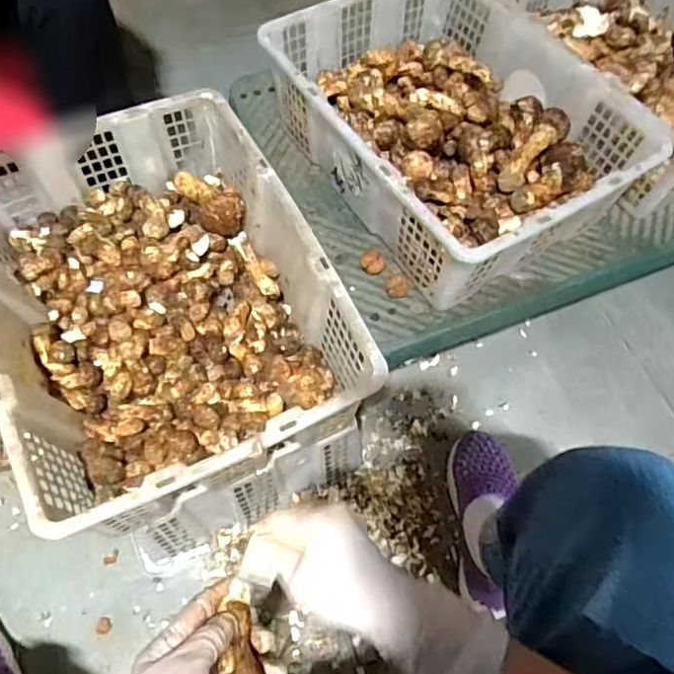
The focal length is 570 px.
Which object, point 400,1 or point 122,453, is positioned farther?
point 400,1

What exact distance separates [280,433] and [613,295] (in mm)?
703

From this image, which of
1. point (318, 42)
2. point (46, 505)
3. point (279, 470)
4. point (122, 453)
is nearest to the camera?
point (46, 505)

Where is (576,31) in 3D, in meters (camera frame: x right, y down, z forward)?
(0.361, -0.461, 0.860)

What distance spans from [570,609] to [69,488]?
1.542ft

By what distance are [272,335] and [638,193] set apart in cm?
56.7

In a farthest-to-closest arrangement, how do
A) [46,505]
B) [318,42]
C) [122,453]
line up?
[318,42] > [122,453] > [46,505]

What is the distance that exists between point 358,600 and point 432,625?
0.05 meters

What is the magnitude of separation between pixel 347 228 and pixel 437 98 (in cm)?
22.4

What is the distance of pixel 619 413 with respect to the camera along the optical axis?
0.91 metres

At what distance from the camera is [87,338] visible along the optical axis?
70.5 cm

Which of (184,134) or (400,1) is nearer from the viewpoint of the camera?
(184,134)

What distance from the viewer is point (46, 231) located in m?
0.75

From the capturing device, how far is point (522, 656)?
34.1 cm

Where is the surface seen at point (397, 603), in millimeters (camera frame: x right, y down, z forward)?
(37, 165, 360)

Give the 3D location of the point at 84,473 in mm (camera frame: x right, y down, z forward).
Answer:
(-281, 151, 636)

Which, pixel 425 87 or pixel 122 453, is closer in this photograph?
pixel 122 453

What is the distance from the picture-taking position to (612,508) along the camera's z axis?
0.38 meters

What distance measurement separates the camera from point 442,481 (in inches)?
33.09

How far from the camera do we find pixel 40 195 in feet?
2.44

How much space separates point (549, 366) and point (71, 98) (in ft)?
2.60

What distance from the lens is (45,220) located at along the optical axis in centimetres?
75.5

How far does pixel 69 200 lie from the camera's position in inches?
30.03
